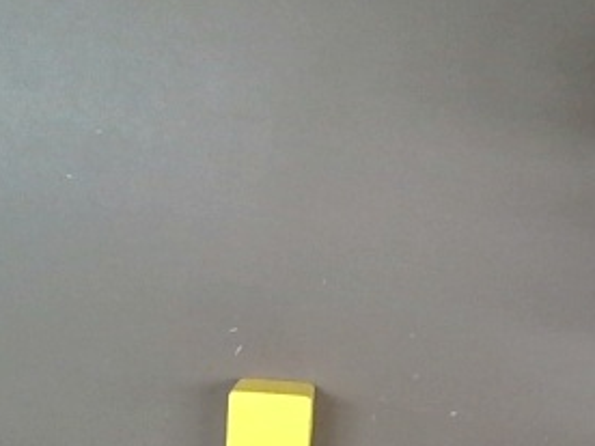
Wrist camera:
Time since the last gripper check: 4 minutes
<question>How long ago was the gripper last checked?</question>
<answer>The gripper was last checked 4 minutes ago.</answer>
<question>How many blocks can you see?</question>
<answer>Just one</answer>
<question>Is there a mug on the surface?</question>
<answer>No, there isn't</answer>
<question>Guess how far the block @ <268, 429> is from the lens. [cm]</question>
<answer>48.4 centimetres</answer>
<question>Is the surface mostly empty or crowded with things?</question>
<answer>Mostly empty</answer>
